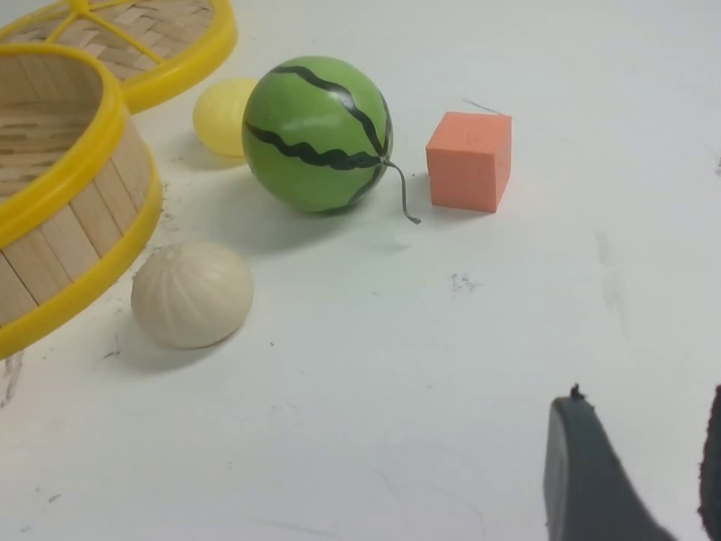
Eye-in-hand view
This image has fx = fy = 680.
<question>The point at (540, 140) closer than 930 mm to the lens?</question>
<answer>yes</answer>
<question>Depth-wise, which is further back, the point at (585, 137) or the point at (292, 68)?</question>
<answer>the point at (585, 137)</answer>
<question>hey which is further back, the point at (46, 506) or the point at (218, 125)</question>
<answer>the point at (218, 125)</answer>
